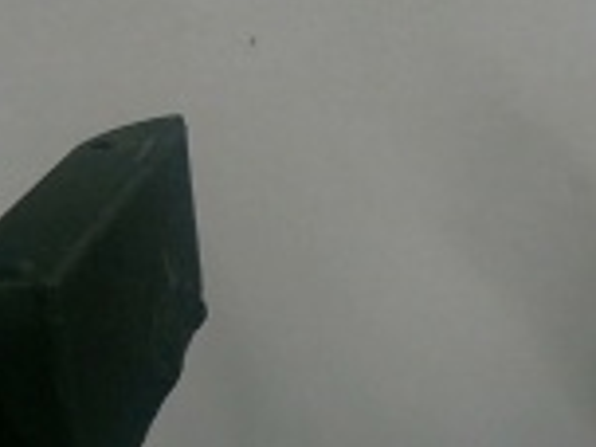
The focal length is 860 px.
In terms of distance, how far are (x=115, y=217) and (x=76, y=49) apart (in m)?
0.126

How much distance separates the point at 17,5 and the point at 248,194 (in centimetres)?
8.3

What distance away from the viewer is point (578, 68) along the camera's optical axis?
0.152 m

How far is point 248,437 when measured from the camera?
153mm

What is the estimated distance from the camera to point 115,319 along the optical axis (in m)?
0.082

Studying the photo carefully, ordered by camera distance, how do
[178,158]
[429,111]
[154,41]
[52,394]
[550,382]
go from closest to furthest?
[52,394] < [178,158] < [550,382] < [429,111] < [154,41]

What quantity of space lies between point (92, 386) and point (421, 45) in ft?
0.359

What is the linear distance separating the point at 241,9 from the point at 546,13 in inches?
2.59

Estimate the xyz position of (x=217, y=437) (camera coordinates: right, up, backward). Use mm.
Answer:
(-13, -37, -155)

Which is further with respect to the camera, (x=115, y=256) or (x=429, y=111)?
(x=429, y=111)

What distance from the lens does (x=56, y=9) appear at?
204 mm

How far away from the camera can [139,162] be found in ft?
0.300

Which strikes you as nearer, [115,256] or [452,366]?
[115,256]

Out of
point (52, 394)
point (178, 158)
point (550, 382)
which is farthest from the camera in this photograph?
point (550, 382)

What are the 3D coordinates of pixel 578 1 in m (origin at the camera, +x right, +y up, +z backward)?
(0.054, 0.043, -0.156)

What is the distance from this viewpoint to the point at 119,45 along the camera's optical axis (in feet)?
0.636

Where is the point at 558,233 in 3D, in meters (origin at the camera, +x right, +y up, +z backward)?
(0.045, -0.002, -0.143)

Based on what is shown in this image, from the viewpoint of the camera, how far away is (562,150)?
0.148 m

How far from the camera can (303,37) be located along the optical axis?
0.177 meters

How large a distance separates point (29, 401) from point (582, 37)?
120mm

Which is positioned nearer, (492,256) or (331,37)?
(492,256)

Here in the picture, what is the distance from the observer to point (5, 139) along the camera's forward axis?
0.646 ft

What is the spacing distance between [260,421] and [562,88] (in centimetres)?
8.1
